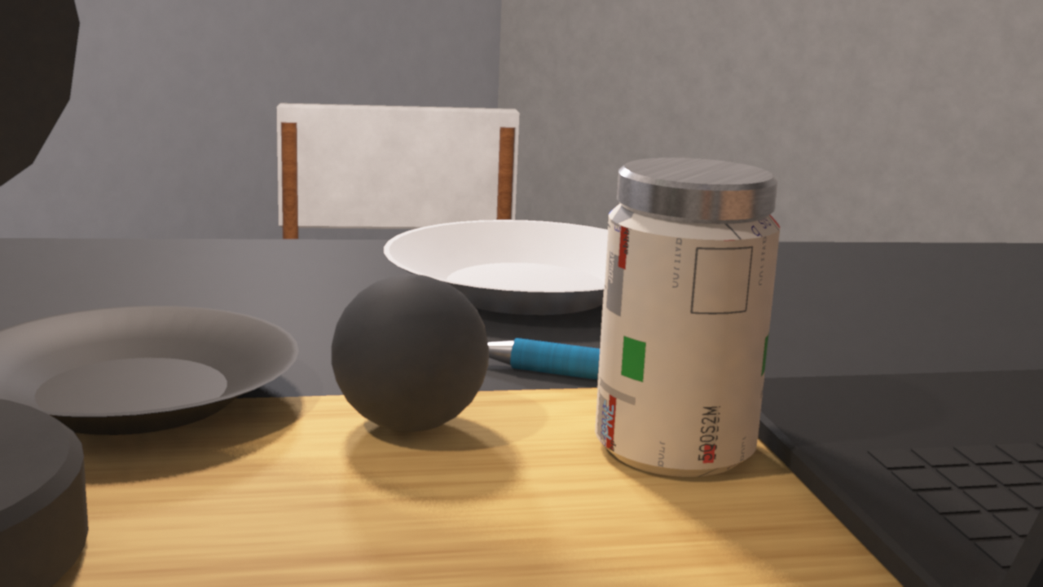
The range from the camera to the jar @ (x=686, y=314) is 436 millimeters.
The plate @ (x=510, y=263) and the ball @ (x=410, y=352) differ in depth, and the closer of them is the ball.
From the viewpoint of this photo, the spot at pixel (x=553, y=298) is 637 millimeters away.
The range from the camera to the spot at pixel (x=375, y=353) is 459 millimeters.
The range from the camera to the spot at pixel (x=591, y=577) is 383 millimeters.
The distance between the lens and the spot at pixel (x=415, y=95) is 3968 millimeters.
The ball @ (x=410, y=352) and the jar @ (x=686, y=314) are 110 millimeters apart.
